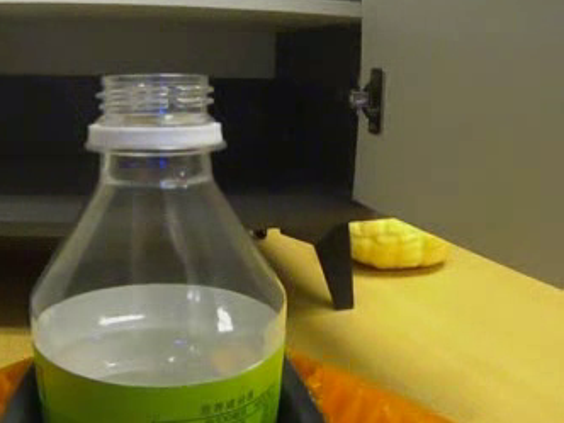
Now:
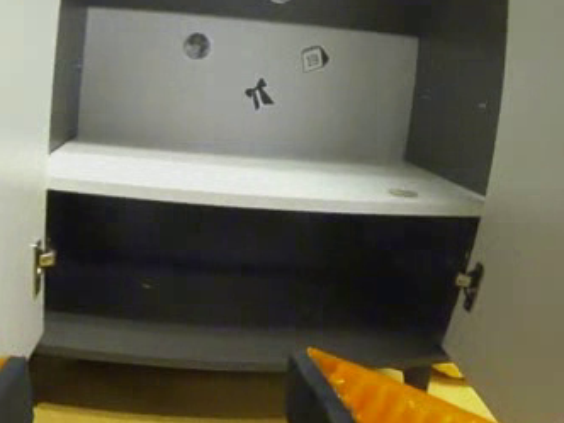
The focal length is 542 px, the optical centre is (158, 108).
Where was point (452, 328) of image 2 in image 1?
[361, 163]
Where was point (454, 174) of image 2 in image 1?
out of view
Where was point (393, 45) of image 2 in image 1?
out of view
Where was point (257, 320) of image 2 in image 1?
hidden
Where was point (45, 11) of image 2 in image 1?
out of view
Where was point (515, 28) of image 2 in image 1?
out of view
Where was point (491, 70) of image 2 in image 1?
out of view
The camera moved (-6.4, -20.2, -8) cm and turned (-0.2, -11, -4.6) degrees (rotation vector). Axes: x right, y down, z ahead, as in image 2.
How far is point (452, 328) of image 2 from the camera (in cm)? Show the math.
Same point in image 1: (361, 163)
Lens distortion: too large to triangulate
Depth by eye ≈ 50.0 cm
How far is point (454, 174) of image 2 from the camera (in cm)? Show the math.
Same point in image 1: out of view, so can't triangulate
Depth by eye ≈ 59.6 cm
